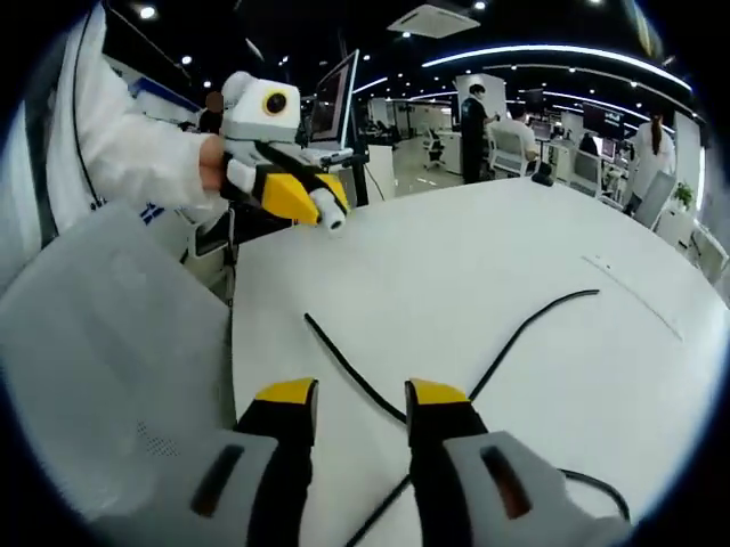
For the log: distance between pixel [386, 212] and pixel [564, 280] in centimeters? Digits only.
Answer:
39.7
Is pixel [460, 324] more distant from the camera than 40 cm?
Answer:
no
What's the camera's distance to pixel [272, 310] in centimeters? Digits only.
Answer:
30.6
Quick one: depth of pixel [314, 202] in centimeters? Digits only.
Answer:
16.1
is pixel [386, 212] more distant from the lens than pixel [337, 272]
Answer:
yes
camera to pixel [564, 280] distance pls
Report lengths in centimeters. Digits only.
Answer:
27.3
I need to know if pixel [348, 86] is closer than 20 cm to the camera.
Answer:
no
